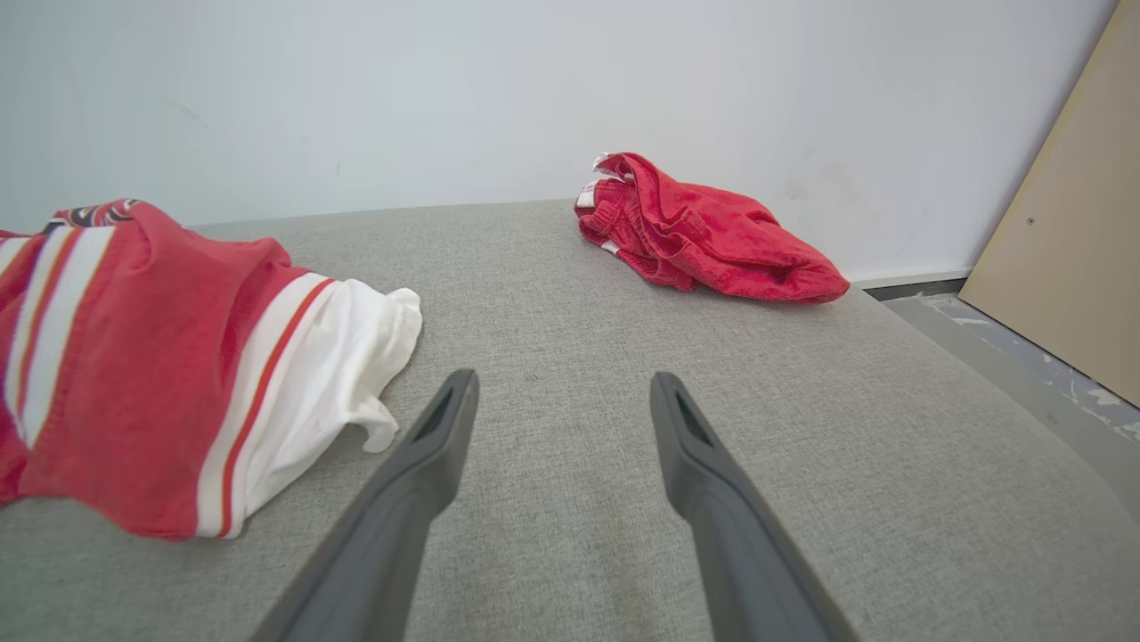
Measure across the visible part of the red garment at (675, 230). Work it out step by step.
True span ≈ 20.8 cm
Edge pixels: (581, 194), (842, 294)
Span in the image = √((842 − 581)² + (294 − 194)²) = 280 px
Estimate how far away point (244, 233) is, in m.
0.368
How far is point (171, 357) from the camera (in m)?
0.139
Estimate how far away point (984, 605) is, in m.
0.153
